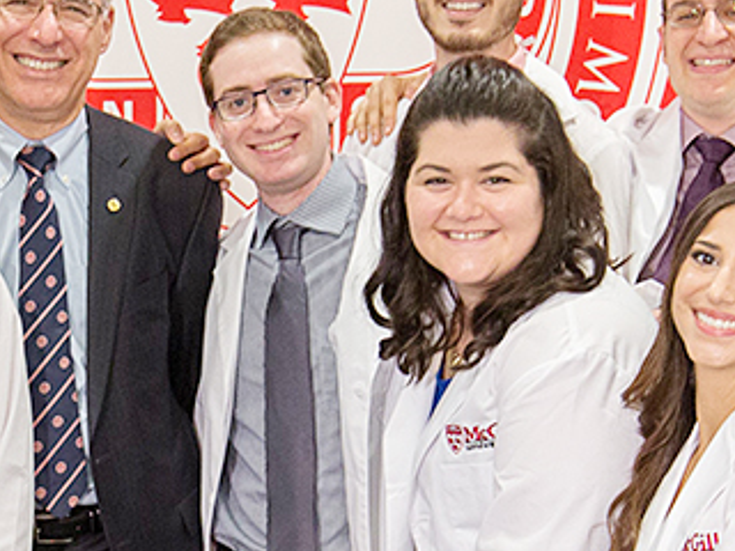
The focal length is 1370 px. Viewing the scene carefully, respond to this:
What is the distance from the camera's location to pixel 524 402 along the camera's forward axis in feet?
7.66

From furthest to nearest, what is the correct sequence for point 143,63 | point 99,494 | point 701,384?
point 143,63, point 99,494, point 701,384

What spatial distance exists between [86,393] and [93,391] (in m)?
0.03

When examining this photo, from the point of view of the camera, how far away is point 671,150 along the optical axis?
3.60 meters

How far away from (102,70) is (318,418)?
7.62 ft

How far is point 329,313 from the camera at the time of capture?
3.07 m

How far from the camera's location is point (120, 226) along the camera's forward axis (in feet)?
9.99

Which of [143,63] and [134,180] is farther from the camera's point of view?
[143,63]

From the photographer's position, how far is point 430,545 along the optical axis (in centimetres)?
255

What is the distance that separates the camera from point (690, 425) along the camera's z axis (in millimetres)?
2344

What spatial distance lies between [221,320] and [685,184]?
1268mm

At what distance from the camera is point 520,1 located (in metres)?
3.74

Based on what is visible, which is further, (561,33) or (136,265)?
(561,33)

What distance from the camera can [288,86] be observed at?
9.82ft

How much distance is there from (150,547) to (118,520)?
104 mm

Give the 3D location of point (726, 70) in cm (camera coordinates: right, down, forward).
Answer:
(88, -51, 349)

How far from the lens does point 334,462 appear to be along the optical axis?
9.84ft

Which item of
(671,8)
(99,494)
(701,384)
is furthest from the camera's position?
(671,8)

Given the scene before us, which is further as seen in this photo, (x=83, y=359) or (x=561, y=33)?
(x=561, y=33)

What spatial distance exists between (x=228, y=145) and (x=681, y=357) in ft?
3.83

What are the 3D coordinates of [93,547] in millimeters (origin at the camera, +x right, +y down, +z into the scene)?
(-610, 604, 2985)

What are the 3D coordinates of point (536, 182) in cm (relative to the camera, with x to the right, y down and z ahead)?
(30, -17, 248)

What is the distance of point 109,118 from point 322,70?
0.56m
